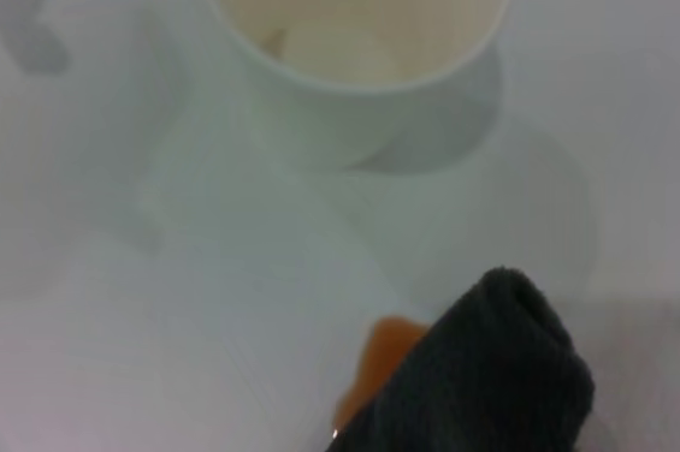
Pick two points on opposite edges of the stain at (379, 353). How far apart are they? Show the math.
Physical size ≈ 3.6 cm
Opposite edges: (335, 408), (408, 318)
Size in the image = sqrt((408 - 335)^2 + (408 - 318)^2) = 116 px
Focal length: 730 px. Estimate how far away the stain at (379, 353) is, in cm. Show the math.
Depth = focal length * physical size / size in the image = 730 * 3.6 / 116 = 22.7 cm
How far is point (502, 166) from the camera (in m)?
0.26
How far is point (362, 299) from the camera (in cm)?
23.7
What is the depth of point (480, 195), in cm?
25.3
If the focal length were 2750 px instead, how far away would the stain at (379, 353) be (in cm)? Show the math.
Depth = focal length * physical size / size in the image = 2750 * 3.6 / 116 = 85.3 cm
